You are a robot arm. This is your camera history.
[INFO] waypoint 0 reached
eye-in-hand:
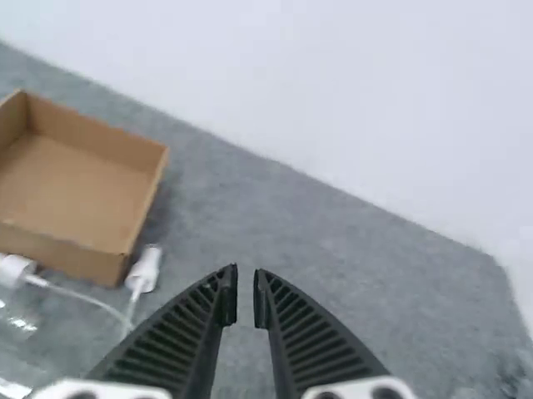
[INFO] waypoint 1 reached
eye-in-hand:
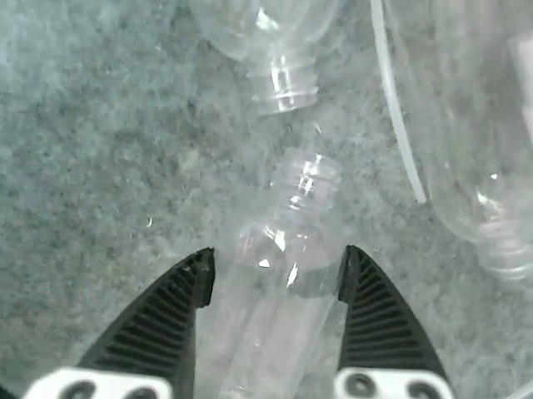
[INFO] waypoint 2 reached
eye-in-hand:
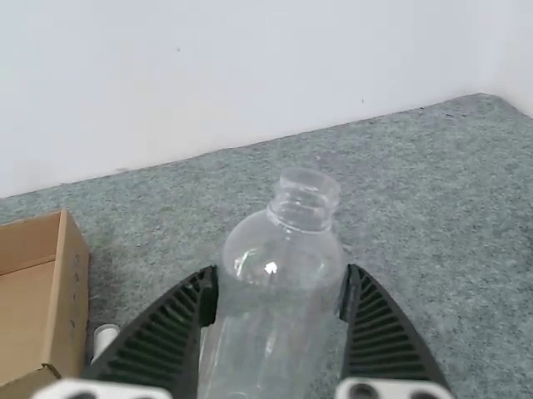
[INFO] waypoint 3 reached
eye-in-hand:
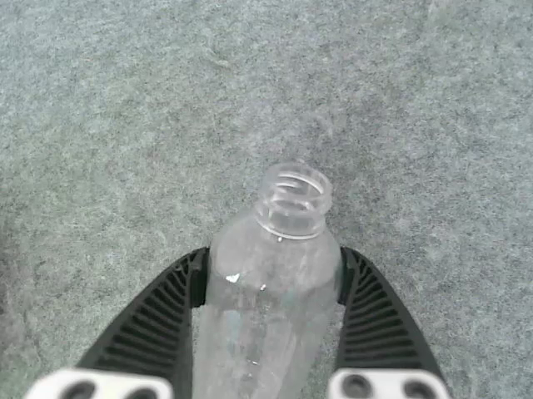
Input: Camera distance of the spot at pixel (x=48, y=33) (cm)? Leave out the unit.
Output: 33.1
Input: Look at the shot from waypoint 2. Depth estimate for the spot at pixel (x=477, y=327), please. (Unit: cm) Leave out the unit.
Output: 26.8
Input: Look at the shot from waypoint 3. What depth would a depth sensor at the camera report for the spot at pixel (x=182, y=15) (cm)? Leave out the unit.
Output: 31.5
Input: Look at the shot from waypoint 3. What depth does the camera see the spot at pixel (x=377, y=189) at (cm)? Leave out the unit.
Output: 24.3
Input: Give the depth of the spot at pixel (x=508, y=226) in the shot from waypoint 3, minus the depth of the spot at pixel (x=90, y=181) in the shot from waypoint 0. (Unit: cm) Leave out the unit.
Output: -17.6
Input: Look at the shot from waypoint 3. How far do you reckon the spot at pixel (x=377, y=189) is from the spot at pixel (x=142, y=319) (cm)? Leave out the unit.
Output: 18.2
